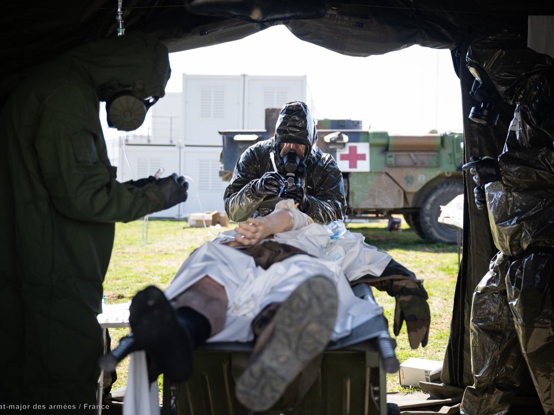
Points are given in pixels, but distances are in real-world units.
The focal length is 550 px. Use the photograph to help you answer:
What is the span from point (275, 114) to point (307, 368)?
8954mm

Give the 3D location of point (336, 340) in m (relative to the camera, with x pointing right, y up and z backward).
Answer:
(0.20, -0.45, -1.86)

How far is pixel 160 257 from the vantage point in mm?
8821

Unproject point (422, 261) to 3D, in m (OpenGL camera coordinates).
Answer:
(2.23, -0.83, -8.38)

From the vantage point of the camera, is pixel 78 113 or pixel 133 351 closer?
pixel 133 351

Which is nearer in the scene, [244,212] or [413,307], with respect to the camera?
[413,307]

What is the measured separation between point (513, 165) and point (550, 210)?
292mm

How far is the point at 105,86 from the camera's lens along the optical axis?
2373 millimetres

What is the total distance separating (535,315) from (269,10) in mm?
2146

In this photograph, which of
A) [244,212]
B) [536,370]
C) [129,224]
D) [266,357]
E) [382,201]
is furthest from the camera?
[129,224]

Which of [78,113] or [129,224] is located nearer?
[78,113]

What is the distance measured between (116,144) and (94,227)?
48.2 feet

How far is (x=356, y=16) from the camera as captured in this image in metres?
3.37

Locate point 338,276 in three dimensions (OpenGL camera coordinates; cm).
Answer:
(24, -27, -216)

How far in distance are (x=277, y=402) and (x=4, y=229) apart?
4.26 feet

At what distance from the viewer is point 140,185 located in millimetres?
2386

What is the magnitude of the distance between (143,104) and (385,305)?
13.9 feet

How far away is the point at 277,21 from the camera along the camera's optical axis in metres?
3.27

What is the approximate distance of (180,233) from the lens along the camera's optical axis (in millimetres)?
12194

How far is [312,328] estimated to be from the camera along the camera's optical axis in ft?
5.14

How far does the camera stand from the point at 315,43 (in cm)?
358

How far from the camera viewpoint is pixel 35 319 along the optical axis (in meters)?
2.16

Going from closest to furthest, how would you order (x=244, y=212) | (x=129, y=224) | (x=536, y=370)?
(x=536, y=370) → (x=244, y=212) → (x=129, y=224)
